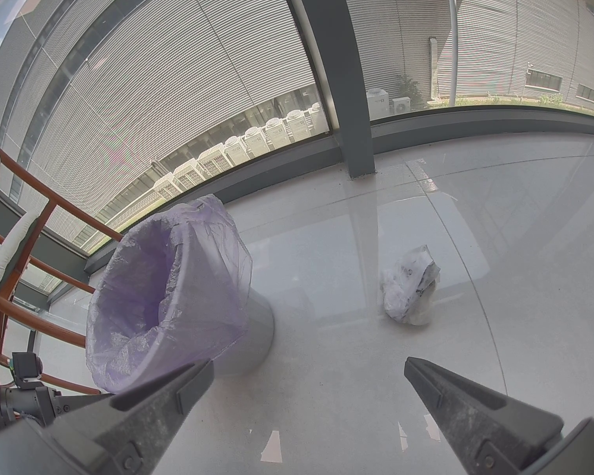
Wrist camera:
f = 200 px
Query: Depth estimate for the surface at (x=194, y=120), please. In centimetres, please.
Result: 49.5 centimetres
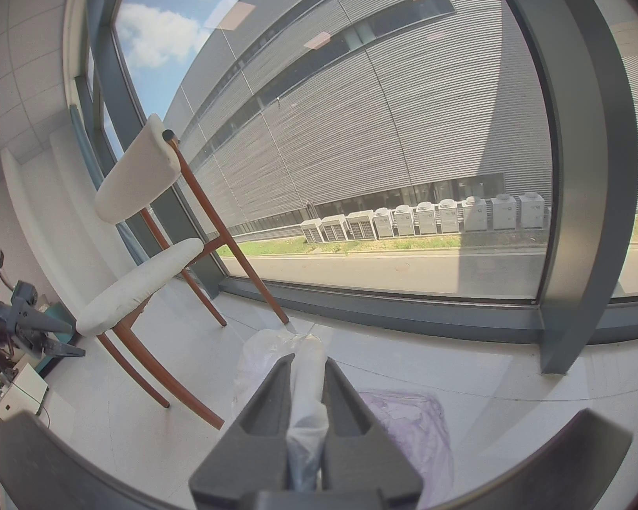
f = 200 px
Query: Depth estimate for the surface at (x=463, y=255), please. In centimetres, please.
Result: 41.0 centimetres
